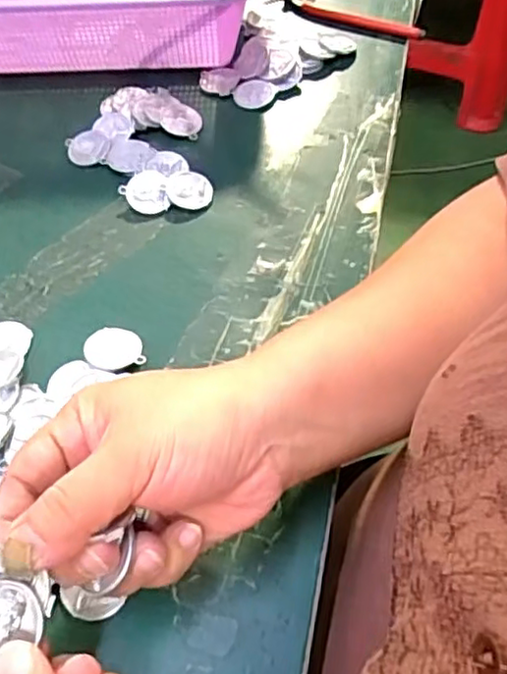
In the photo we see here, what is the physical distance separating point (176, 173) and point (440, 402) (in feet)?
0.809

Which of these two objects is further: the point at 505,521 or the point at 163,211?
the point at 163,211

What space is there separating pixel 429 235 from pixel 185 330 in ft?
0.437

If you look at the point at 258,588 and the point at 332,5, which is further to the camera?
the point at 332,5

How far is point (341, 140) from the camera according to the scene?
443mm

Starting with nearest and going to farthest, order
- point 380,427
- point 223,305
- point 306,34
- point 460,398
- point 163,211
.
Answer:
point 460,398, point 380,427, point 223,305, point 163,211, point 306,34

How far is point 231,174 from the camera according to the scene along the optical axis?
422 millimetres

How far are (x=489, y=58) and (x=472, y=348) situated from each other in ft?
4.922

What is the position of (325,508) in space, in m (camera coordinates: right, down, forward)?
(0.031, 0.075, 0.299)

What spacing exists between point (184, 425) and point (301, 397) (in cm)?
4.9

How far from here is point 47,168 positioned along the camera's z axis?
0.428 metres

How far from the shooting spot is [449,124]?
1613mm

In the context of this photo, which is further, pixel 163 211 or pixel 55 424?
pixel 163 211

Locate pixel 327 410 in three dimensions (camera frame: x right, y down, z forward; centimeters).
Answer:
(2.8, 2.8, 26.0)

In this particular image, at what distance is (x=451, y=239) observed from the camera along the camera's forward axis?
0.310 meters

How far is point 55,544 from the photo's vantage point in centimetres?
21.3

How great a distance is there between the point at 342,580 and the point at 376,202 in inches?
8.63

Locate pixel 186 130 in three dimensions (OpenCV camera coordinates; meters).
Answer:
(-0.047, -0.143, 0.444)

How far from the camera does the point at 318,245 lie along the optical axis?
38.9 cm

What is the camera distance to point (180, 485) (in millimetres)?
226

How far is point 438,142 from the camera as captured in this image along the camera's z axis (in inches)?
61.56

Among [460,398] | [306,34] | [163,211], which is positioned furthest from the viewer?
[306,34]

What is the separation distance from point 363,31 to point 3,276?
33.9 cm
